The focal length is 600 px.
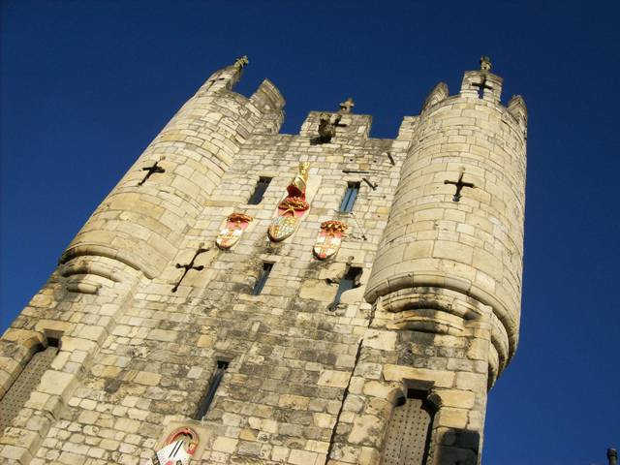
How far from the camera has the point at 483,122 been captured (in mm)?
11312

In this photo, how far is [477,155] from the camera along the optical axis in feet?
34.5

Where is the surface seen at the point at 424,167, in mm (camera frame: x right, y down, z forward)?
(2043, -1164, 10633)

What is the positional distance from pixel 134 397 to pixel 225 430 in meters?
1.52

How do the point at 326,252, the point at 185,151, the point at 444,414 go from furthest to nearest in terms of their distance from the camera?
the point at 185,151 > the point at 326,252 > the point at 444,414

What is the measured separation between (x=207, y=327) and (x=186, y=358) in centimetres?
62

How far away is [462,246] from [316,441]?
344 cm

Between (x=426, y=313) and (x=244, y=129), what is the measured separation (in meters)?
7.17

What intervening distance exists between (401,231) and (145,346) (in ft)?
14.2

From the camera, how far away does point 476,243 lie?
28.9 feet

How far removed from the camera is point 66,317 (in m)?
9.34

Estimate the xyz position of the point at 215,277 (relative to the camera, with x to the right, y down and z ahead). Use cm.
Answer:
(-159, 76, 1009)

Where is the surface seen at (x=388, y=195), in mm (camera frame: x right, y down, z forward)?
(1486, -702, 11242)

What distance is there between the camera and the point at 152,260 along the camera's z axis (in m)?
10.2

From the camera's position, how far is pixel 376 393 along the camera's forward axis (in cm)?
733

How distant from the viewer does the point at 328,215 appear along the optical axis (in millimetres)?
11016

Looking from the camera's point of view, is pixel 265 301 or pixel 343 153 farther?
pixel 343 153

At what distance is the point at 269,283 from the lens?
983cm

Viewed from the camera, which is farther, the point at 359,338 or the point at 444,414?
the point at 359,338

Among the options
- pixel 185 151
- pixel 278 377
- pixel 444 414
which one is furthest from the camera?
pixel 185 151

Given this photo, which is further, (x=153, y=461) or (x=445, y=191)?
(x=445, y=191)

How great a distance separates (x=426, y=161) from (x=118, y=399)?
646 centimetres

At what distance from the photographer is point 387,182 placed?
1157 cm
